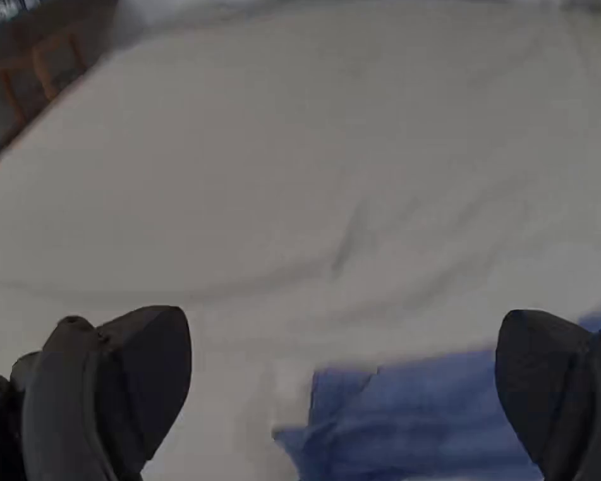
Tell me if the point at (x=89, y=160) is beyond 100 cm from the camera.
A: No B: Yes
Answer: A: No
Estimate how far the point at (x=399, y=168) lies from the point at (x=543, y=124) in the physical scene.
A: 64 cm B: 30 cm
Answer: B: 30 cm
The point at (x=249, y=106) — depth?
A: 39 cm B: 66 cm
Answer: B: 66 cm
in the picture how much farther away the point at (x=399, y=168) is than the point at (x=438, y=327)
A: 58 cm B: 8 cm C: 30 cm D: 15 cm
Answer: D: 15 cm
